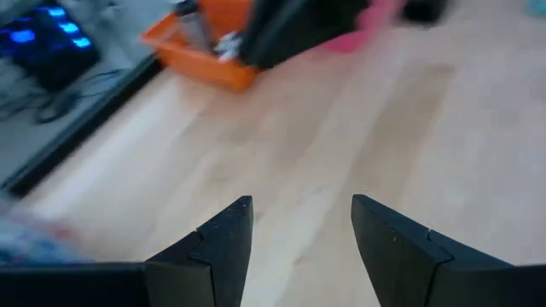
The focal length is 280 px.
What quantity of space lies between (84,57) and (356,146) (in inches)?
95.45

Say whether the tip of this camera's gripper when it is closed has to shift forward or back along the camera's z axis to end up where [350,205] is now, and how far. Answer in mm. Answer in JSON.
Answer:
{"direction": "forward", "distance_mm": 123}

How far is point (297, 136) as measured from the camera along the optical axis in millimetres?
283

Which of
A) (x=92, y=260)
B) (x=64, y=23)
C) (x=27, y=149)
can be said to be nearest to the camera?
(x=92, y=260)

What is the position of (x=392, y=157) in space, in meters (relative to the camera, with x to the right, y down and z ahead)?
(0.106, 0.001, 0.249)

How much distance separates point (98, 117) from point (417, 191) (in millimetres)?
369

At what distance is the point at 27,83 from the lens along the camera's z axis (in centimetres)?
209.8

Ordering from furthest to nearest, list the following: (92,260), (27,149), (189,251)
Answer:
(27,149) → (92,260) → (189,251)

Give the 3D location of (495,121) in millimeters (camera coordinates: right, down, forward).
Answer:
(201, -32, 250)

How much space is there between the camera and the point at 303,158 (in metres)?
0.267

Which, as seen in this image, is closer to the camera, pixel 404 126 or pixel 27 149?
pixel 404 126

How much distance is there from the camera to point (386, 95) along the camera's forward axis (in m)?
0.291

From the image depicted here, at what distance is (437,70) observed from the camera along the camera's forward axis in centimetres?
29.7

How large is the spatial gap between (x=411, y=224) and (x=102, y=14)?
3.092 m

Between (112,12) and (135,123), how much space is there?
284.8 cm

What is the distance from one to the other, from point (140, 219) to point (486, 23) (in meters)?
0.440

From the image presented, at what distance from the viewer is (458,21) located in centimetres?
33.4

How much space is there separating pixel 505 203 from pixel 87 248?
1.176ft

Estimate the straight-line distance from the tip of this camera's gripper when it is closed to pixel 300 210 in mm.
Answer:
132

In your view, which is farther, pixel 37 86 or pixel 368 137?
pixel 37 86

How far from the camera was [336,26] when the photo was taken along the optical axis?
0.633 feet

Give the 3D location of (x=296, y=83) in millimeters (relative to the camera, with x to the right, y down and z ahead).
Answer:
(25, -86, 327)

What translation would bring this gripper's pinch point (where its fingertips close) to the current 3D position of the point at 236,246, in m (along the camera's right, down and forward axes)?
(-0.021, 0.007, -0.030)

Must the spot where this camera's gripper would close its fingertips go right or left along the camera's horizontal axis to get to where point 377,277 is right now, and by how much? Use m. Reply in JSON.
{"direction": "right", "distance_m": 0.022}

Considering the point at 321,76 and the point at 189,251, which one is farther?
the point at 321,76

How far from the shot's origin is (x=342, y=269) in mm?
205

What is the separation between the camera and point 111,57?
2.086m
